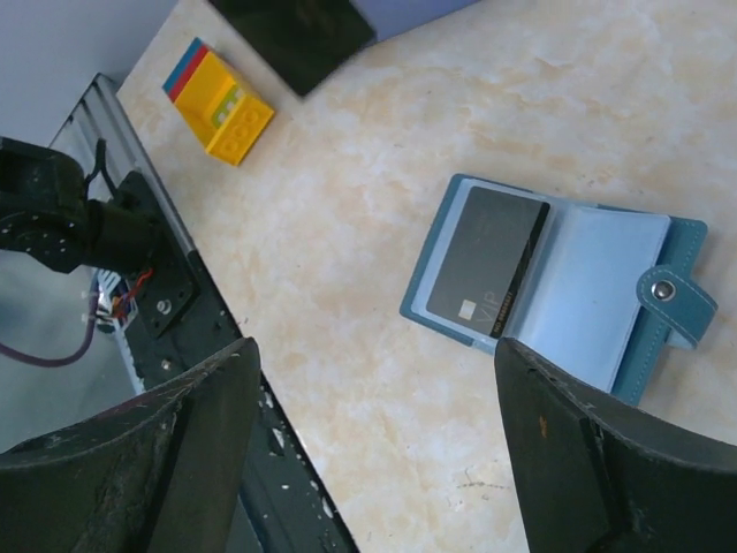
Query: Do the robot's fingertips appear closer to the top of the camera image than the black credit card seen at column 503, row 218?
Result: No.
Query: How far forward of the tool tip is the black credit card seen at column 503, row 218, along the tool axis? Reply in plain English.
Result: Around 5.7 inches to go.
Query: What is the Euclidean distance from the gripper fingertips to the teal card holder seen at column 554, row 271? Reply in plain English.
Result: approx 6.6 inches
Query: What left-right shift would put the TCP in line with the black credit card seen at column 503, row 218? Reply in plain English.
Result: It comes to 2.9 inches right.
